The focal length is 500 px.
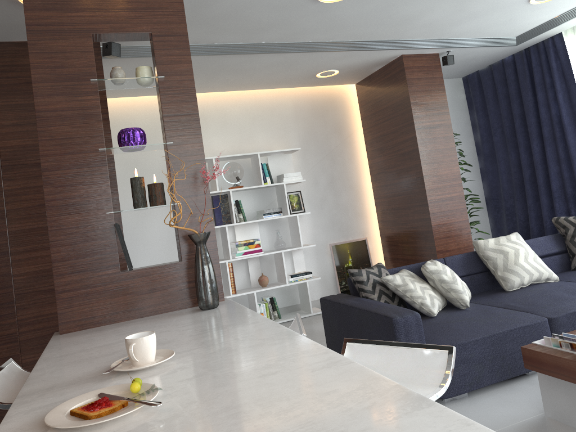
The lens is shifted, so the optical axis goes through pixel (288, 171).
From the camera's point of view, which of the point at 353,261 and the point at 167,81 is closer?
the point at 167,81

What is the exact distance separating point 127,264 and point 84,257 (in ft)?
0.62

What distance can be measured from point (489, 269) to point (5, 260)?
137 inches

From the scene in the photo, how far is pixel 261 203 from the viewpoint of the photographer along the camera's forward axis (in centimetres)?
559

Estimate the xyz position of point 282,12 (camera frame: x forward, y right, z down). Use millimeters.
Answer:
(3566, -42, -1141)

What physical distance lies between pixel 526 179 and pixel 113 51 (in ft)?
15.4

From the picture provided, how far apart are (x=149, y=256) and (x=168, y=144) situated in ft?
9.95

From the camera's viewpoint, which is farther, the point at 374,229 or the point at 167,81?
the point at 374,229

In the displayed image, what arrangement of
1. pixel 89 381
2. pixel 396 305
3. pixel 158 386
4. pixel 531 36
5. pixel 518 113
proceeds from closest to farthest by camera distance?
pixel 158 386
pixel 89 381
pixel 396 305
pixel 531 36
pixel 518 113

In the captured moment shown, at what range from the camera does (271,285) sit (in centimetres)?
533

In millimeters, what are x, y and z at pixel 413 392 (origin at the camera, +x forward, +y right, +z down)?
(942, 237, 419)

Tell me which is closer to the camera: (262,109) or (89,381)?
(89,381)

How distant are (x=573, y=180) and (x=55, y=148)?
5121mm

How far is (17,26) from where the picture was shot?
3158 millimetres

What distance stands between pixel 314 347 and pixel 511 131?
17.7 ft

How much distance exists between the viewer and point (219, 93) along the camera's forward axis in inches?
220

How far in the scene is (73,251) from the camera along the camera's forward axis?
2190 millimetres

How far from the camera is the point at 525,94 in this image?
223 inches

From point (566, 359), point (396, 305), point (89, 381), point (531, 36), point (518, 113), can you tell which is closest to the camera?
point (89, 381)

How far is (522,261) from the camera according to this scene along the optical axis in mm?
3721

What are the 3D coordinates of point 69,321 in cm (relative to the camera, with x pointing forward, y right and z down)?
(215, -95, 65)

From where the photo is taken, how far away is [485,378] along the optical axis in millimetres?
2711

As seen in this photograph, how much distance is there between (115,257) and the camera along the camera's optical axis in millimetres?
2245
